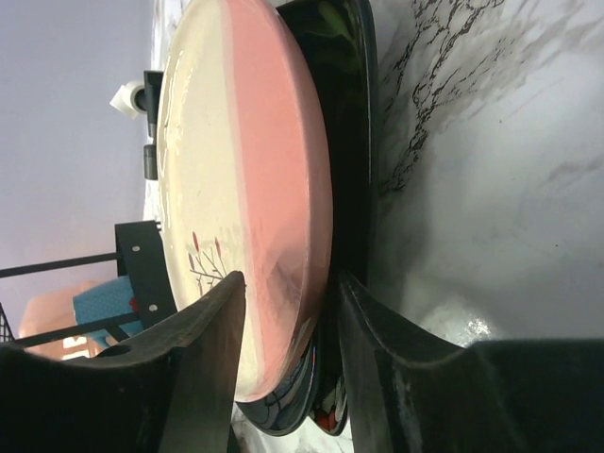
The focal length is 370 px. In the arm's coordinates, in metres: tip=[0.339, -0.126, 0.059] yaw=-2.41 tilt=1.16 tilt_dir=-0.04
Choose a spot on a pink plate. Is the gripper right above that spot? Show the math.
Pink plate: pixel (246, 183)
Going straight down, the gripper lands at: (289, 277)
Offset right in the picture: about -0.032 m
Offset up in the picture: about 0.037 m
Picture right, in the arm's axes = (cos(yaw), sin(yaw)) = (cos(-2.41), sin(-2.41)) = (-0.744, -0.668)
Picture up, in the arm's axes = (-sin(yaw), cos(yaw)) = (0.668, -0.744)
Move = offset right * picture right + offset up * picture up = -0.032 * (-0.744, -0.668) + 0.037 * (0.668, -0.744) = (0.049, -0.006) m
Goal = tip + move = (0.339, -0.126) + (0.049, -0.006) = (0.388, -0.132) m
Length of the move = sqrt(0.049^2 + (-0.006)^2) = 0.049 m
Lined up (within 0.02 m)? 0.049 >= 0.02, so no
